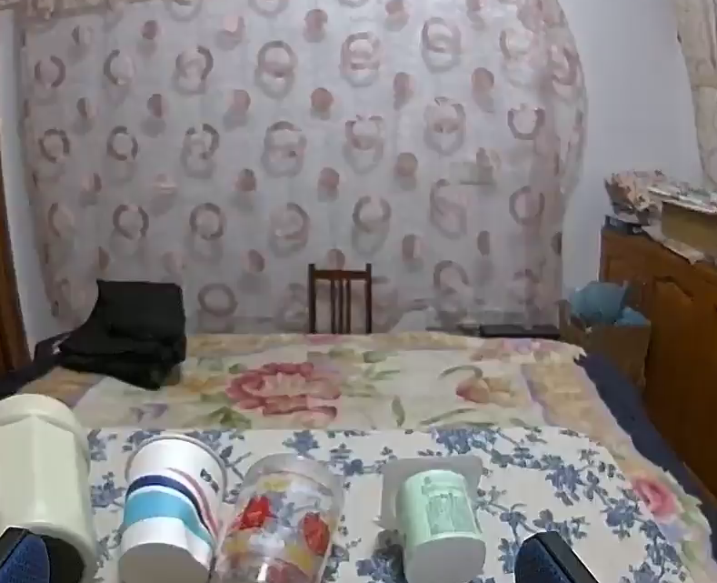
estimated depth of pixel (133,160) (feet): 7
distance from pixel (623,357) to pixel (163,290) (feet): 5
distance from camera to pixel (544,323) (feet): 7
